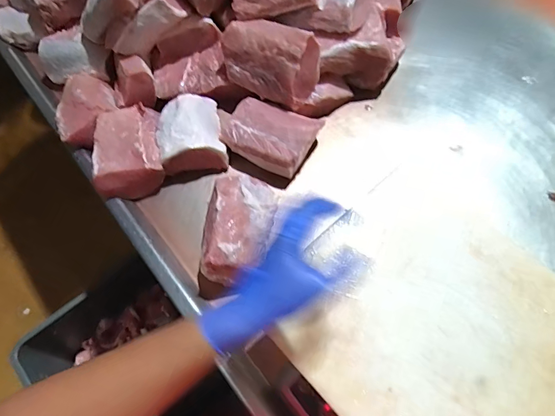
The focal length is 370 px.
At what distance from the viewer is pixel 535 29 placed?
0.821m

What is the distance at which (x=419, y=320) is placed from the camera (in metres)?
0.428

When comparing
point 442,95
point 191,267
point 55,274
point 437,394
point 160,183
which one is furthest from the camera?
point 55,274

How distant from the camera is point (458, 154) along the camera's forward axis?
2.285ft

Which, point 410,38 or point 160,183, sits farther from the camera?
point 410,38

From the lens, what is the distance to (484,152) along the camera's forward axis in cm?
69.1

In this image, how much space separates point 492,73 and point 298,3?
42.7cm

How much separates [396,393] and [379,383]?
20 millimetres

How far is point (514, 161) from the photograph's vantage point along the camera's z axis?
67.7cm

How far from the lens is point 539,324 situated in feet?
1.395

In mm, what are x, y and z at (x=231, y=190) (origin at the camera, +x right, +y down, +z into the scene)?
(-72, -27, 590)

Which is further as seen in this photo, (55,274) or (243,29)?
(55,274)

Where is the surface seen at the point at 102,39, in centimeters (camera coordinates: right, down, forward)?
(-32.9, -31.9, 70.5)

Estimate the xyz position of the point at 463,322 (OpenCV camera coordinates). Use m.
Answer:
(0.214, 0.132, 0.429)

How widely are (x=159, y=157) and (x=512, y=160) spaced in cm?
63.1

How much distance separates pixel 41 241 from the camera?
1.570 metres

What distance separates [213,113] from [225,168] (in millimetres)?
108

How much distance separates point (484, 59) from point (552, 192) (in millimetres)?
327

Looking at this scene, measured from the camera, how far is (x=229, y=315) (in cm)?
34.2

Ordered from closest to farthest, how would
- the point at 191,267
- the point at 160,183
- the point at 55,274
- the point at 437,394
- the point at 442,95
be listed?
the point at 437,394
the point at 191,267
the point at 160,183
the point at 442,95
the point at 55,274

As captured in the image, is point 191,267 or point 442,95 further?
point 442,95

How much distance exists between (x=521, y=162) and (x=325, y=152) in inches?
13.82

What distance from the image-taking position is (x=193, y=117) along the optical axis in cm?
67.3
